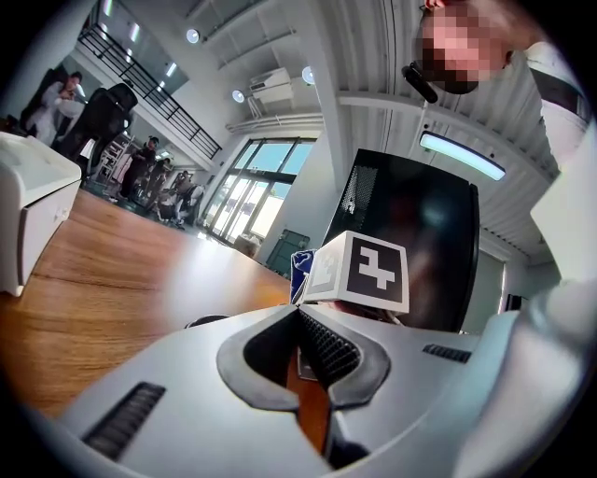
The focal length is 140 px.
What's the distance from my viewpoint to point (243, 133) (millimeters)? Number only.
5419
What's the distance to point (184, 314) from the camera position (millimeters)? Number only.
166
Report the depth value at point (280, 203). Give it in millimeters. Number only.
3998
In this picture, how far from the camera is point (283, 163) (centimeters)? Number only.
444.1
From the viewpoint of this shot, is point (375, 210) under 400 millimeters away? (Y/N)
Y
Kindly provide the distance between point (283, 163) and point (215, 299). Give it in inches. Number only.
194.3
